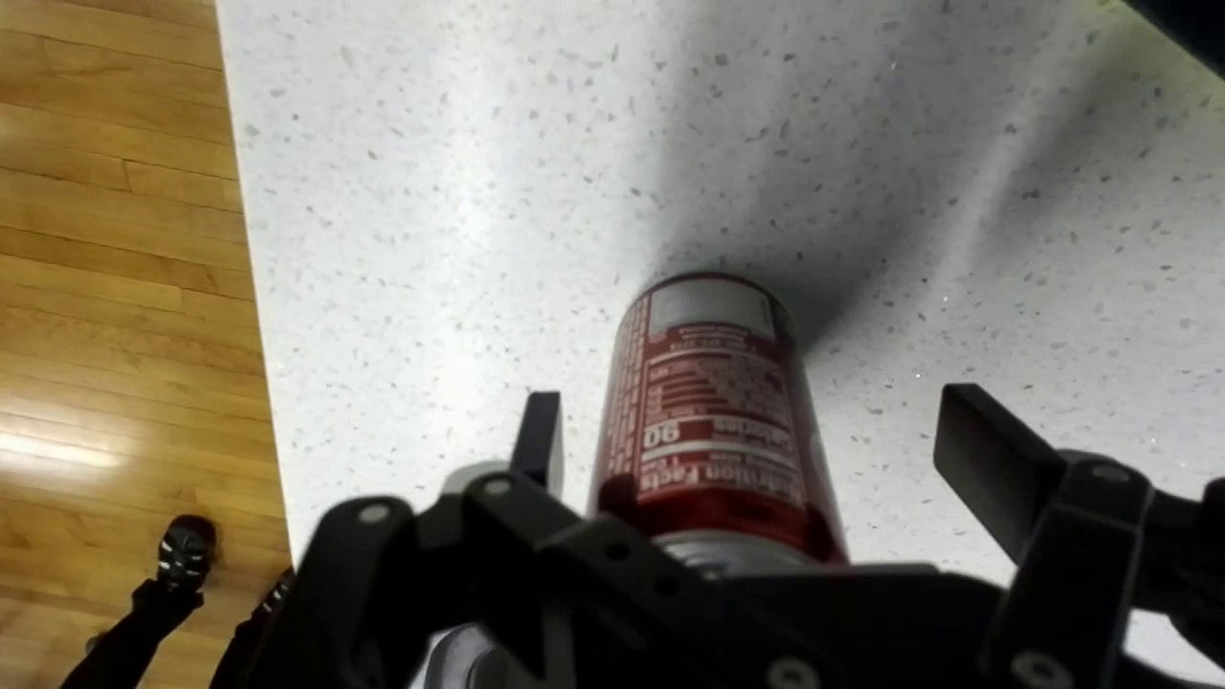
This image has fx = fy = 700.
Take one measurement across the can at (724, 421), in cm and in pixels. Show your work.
True size ≈ 5.2 cm
Endpoints: (601, 430), (815, 415)
Apparent size = √((815 − 601)² + (430 − 415)²) = 215 px
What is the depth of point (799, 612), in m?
0.09
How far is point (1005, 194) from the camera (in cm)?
18.4
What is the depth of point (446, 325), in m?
0.22
